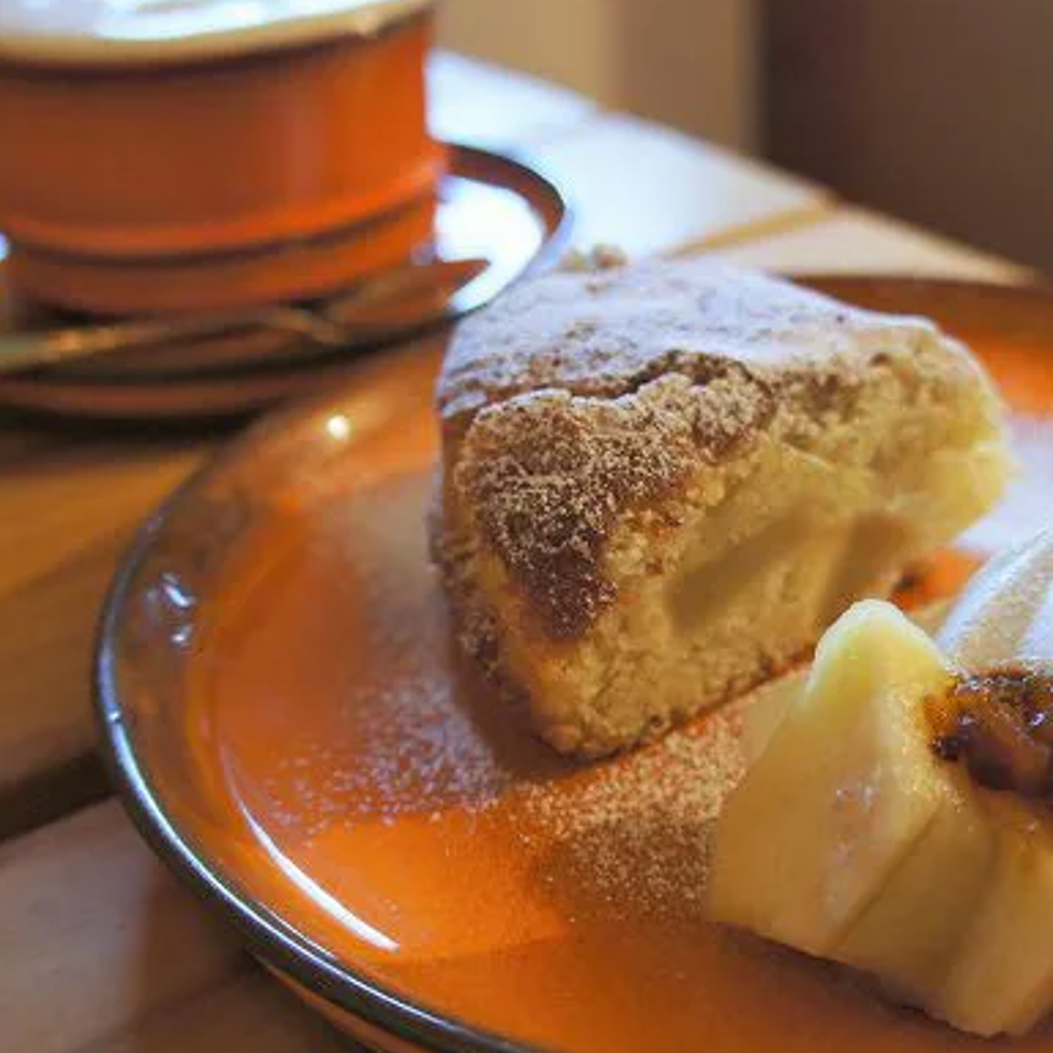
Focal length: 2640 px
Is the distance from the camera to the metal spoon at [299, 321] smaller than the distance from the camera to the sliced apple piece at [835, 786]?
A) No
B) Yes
A)
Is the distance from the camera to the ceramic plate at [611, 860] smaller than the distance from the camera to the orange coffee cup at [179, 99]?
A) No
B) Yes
B)
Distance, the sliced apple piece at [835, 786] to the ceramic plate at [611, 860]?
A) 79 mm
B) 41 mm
B)
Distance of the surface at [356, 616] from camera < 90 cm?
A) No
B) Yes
B)
